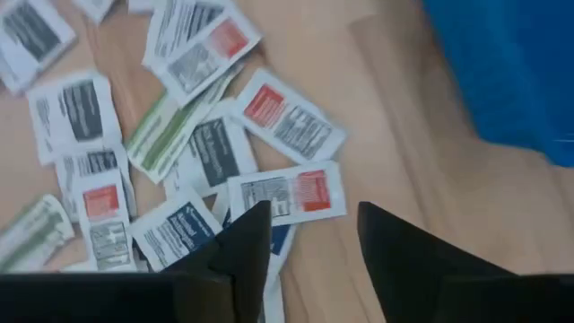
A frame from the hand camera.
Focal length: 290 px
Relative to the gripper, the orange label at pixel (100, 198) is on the left.
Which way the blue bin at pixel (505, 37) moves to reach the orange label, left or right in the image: left.
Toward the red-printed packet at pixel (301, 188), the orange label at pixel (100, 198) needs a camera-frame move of 11.9 cm to the right, 0.7 cm up and 1.1 cm back.
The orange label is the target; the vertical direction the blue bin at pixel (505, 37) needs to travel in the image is down.
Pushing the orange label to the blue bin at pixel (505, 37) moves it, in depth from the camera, closer
